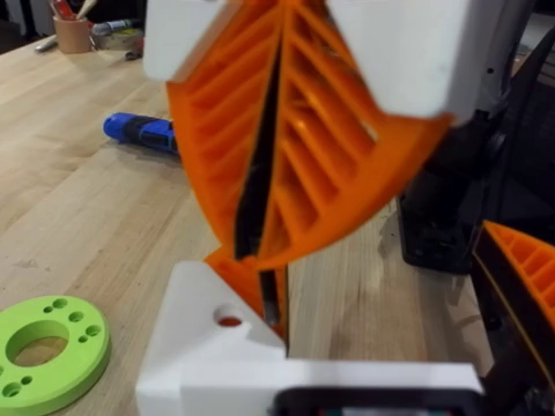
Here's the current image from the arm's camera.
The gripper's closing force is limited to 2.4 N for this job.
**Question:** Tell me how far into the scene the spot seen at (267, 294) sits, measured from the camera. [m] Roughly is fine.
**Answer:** 0.16 m

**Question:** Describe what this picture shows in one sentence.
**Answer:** A close-up view over a wooden workbench shows ribbed gripper fingers with white mounts, a ring-shaped part with holes, a handheld tool lying further back, and a small pot of items in the background.

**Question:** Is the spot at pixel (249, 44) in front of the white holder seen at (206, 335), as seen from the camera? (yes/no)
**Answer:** Yes

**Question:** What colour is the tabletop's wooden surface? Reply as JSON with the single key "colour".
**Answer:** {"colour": "light brown"}

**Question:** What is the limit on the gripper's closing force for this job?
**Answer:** The closing force is limited to 2.4 N.

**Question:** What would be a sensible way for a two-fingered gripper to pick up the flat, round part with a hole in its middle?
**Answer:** Close the fingers on opposite sides of its outer rim, then lift it straight up.

